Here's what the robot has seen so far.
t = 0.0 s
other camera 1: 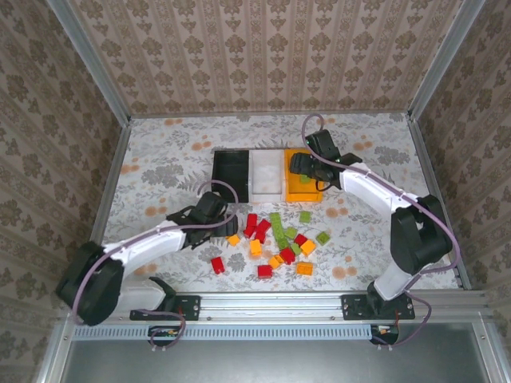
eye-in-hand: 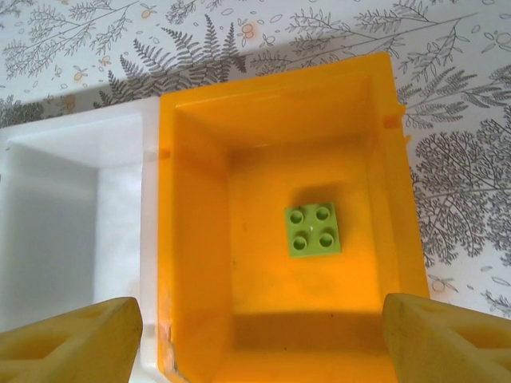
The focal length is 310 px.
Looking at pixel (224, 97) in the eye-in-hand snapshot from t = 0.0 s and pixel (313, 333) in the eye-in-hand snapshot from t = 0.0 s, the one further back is pixel (313, 333) in the eye-in-hand snapshot from t = 0.0 s.
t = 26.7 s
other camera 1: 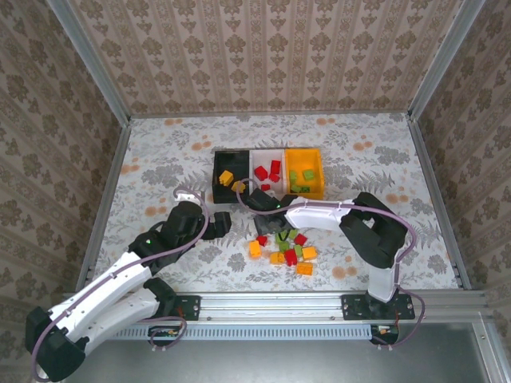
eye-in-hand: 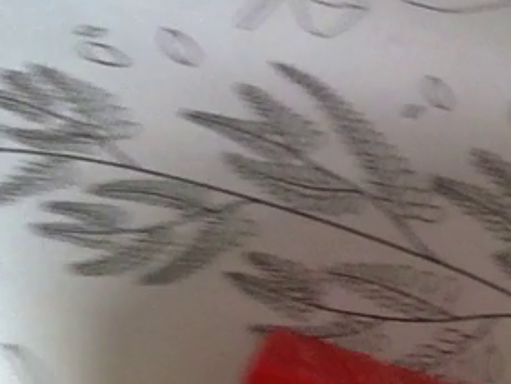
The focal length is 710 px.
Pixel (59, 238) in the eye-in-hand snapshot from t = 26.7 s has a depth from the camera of 4.0 inches.
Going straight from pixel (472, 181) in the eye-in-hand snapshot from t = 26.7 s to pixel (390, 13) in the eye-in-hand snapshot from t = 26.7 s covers 1.0 inches.
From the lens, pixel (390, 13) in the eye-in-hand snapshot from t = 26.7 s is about 3.6 inches away.
